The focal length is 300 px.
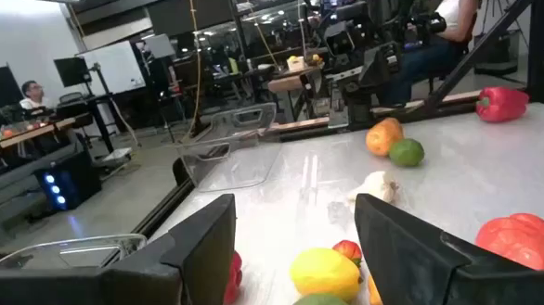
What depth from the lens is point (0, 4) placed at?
13.108ft

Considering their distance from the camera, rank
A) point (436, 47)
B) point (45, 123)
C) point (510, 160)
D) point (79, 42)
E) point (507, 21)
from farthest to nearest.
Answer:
point (79, 42) > point (45, 123) > point (436, 47) > point (507, 21) > point (510, 160)

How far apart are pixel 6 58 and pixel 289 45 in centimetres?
390.8

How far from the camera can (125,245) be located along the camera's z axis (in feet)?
0.934

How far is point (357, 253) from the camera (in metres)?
0.322

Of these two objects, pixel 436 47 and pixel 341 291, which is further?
pixel 436 47

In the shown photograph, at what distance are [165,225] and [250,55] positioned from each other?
14.228 feet

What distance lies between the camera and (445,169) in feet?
1.567

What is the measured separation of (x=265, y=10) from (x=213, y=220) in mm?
4825

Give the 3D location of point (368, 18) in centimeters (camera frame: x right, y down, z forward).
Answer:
(18.6, -26.1, 58.5)

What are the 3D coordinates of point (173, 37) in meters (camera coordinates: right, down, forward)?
(-1.527, -1.773, 4.613)

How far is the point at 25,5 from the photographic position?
425.5 centimetres

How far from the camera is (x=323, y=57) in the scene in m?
0.598

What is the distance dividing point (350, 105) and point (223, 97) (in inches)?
169.41

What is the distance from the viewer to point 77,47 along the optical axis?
4.813 m

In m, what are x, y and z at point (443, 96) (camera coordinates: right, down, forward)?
(0.388, -0.126, 0.684)

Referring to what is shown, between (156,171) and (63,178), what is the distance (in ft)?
3.038

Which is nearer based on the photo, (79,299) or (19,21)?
(79,299)

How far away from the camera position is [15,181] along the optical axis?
2.804m

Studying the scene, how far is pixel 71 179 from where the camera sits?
302.0 centimetres

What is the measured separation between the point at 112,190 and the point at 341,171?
3.333 meters

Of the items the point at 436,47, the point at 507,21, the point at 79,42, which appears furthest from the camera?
the point at 79,42

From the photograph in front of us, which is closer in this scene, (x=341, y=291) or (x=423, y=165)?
(x=341, y=291)
